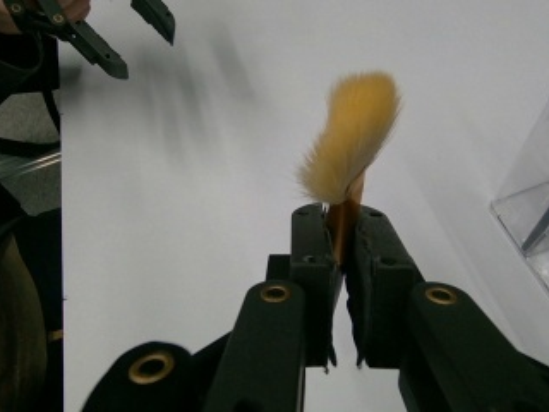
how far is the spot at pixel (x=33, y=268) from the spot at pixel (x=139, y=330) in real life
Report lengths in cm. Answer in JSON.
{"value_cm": 22.7}
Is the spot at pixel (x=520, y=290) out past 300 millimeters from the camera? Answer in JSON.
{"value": false}
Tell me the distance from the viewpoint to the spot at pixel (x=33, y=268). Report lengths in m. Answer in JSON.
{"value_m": 0.413}
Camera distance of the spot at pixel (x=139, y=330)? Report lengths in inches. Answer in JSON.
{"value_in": 10.2}
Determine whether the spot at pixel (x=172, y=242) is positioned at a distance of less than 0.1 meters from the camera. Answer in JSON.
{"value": false}
